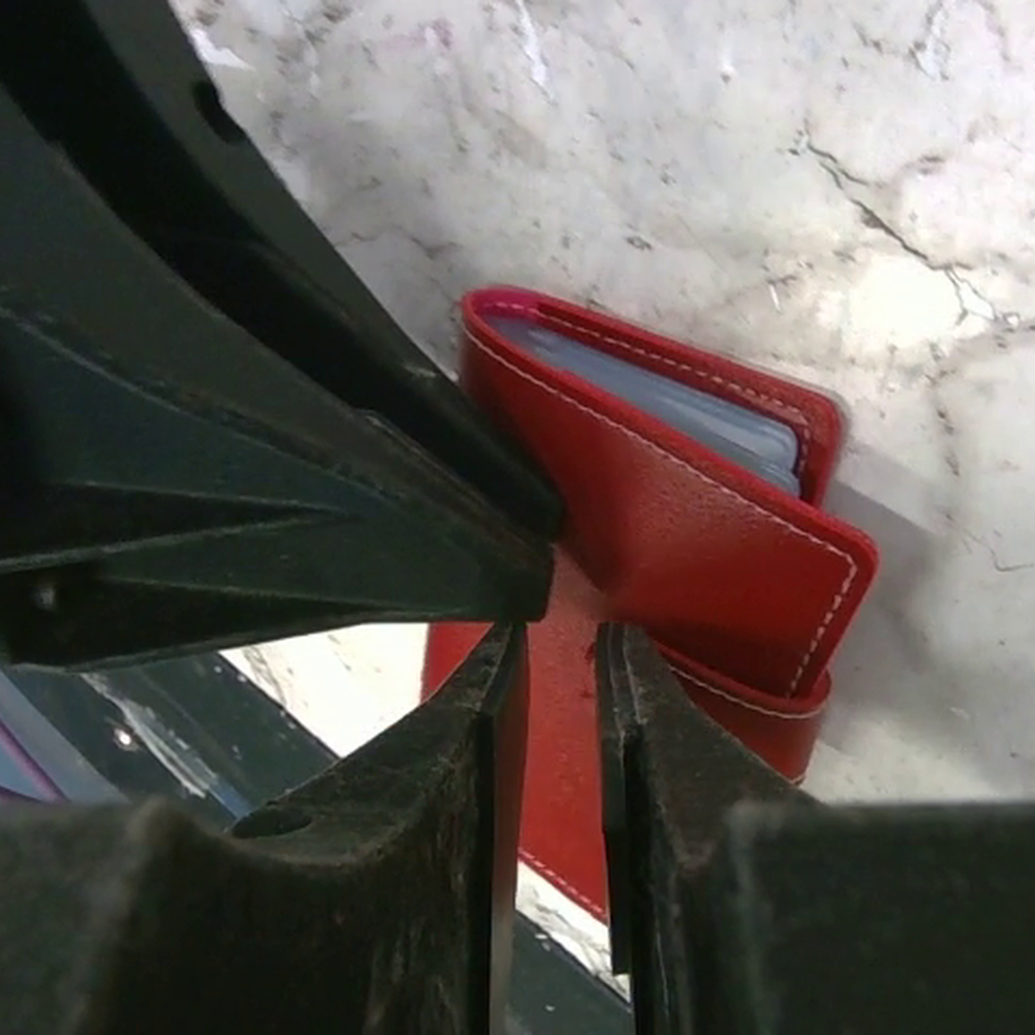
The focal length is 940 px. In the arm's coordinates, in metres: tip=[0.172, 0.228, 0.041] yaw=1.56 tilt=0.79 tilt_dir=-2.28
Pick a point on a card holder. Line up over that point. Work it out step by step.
Card holder: at (706, 555)
Where the gripper would land: (669, 573)
Error right in the picture ≈ 0.018 m
Error up in the picture ≈ 0.015 m
Picture right, in the arm's axes = (cos(yaw), sin(yaw)) = (cos(1.56), sin(1.56)) = (0.011, 1.000)
Picture up, in the arm's axes = (-sin(yaw), cos(yaw)) = (-1.000, 0.011)
Move = error right × picture right + error up × picture up = 0.018 × (0.011, 1.000) + 0.015 × (-1.000, 0.011) = (-0.015, 0.018) m
Target = tip + move = (0.172, 0.228) + (-0.015, 0.018) = (0.157, 0.246) m
Length of the move = √((-0.015)² + 0.018²) = 0.023 m
Lined up before moving (within 0.02 m)? 0.023 ≥ 0.02, so no
